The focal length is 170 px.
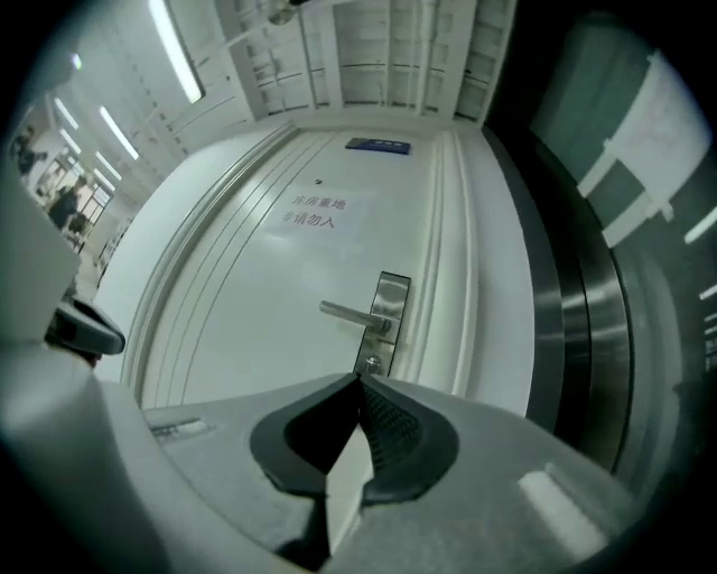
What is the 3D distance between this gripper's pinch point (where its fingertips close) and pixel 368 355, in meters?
0.22

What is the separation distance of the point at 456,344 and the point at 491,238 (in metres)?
0.29

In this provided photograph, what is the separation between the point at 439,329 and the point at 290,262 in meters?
0.37

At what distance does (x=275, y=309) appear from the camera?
14.49 inches

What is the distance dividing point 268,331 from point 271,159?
805 millimetres

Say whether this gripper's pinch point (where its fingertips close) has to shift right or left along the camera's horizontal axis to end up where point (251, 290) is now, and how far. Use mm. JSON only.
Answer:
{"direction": "left", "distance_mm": 272}

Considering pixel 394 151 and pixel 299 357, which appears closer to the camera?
pixel 299 357

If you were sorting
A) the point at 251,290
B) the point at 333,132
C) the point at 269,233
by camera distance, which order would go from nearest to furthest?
the point at 251,290 → the point at 269,233 → the point at 333,132

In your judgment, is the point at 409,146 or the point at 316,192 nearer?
the point at 316,192

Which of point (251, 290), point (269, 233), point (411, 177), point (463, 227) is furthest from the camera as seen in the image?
point (411, 177)

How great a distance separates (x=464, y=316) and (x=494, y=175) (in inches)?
23.70

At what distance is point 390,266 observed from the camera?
1.266 ft

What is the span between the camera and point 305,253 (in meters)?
0.42

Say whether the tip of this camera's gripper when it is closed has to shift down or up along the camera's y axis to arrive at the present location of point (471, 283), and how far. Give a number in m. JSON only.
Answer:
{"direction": "up", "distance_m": 0.058}

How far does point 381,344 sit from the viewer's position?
315 millimetres

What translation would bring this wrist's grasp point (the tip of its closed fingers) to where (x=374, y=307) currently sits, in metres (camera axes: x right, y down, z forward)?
(0.039, -0.006, 0.241)

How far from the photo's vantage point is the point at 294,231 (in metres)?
0.45

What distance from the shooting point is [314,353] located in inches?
12.87

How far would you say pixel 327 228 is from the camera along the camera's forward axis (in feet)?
1.45

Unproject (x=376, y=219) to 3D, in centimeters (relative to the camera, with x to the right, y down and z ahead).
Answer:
(4.8, -18.2, 44.1)

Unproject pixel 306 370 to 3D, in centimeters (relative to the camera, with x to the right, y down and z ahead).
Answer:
(-10.9, 17.4, 31.5)

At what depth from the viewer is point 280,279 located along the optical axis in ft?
1.30

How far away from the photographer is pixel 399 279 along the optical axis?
36.7 centimetres

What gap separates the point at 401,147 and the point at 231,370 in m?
0.97

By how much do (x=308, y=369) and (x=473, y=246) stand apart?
0.45m

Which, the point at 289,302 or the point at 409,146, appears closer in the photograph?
the point at 289,302

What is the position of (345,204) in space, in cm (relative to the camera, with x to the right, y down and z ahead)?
(-4.2, -24.2, 47.3)
